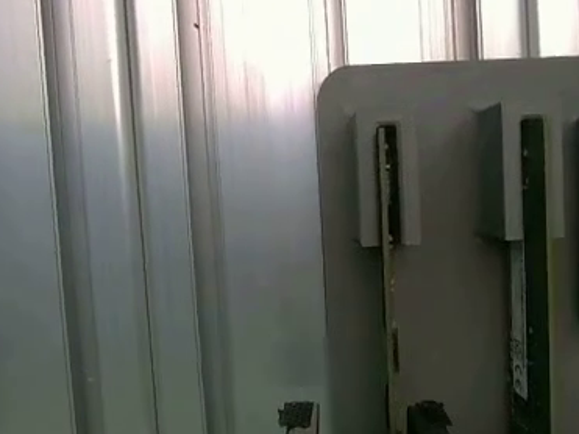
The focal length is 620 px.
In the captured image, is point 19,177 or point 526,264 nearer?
point 526,264

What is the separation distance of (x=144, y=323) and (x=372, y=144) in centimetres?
8.5

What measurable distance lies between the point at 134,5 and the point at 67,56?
2.5 centimetres

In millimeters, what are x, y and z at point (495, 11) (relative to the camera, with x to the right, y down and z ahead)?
(60, -60, 177)

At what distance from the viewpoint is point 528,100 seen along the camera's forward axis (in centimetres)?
17.2

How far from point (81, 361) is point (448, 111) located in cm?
13.0

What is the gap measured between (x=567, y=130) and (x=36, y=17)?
15.6 cm

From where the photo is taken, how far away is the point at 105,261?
18.3 cm

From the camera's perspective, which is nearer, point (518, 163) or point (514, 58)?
point (518, 163)

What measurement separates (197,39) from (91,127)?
0.132 ft

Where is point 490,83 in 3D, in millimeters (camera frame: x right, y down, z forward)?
(58, -38, 173)

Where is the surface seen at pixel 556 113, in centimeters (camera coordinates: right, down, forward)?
(7.6, -2.9, 17.0)

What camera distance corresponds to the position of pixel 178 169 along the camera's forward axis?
18.2cm

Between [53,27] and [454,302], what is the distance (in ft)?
0.47

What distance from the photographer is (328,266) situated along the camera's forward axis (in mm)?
178

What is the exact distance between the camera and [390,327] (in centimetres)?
16.2

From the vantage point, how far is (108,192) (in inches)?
7.18

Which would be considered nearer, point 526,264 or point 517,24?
point 526,264

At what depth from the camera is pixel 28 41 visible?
182 millimetres

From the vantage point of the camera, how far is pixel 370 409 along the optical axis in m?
0.18

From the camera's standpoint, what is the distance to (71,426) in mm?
185
